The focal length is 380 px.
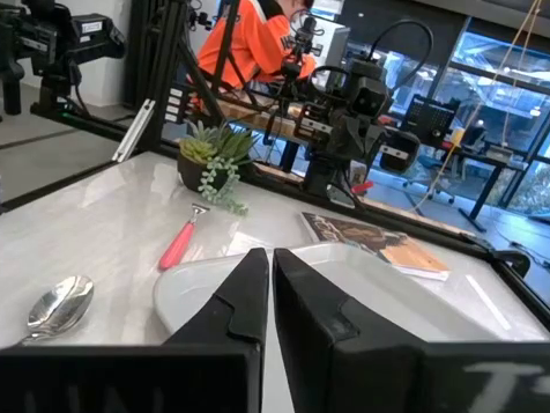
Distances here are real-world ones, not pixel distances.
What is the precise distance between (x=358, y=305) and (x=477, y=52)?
5.17 meters

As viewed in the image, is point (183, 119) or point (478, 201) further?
point (478, 201)

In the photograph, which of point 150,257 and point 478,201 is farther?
point 478,201

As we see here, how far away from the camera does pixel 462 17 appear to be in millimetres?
4303

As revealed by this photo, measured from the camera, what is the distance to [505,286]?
666mm

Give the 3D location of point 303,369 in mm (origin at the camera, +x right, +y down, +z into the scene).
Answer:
(5, 32, 74)

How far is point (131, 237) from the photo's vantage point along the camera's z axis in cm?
43.5

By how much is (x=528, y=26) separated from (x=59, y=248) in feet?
17.30

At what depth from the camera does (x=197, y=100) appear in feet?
2.53

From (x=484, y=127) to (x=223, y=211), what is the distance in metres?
4.84

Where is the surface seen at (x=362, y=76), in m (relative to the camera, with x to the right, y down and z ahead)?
(0.127, -0.192, 0.569)

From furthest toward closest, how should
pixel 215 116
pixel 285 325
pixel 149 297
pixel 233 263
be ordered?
pixel 215 116
pixel 233 263
pixel 149 297
pixel 285 325

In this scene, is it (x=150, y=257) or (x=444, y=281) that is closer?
(x=150, y=257)

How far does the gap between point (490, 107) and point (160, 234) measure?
5000 mm

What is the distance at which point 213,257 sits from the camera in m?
0.46

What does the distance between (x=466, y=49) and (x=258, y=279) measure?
5123 millimetres

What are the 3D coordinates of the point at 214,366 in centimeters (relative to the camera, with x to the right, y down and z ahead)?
(-0.6, 1.5, 3.4)

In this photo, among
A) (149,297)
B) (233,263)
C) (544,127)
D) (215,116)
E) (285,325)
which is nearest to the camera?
(285,325)

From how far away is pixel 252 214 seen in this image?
0.62 m

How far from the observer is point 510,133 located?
4620mm

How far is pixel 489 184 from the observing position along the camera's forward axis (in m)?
4.65

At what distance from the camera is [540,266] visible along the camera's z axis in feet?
12.46

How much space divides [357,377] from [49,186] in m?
0.54
